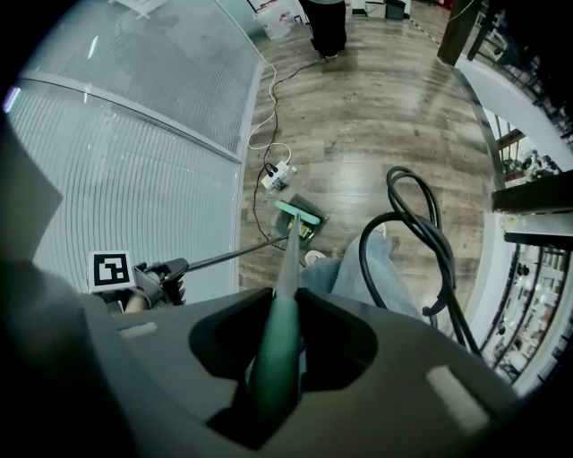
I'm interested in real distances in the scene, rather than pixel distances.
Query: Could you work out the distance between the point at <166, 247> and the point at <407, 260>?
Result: 1.310 m
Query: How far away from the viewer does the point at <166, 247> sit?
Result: 0.547 m
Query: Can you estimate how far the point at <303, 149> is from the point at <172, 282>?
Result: 0.944 m
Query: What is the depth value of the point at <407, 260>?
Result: 0.618 m
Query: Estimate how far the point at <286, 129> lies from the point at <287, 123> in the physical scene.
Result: 0.049 m
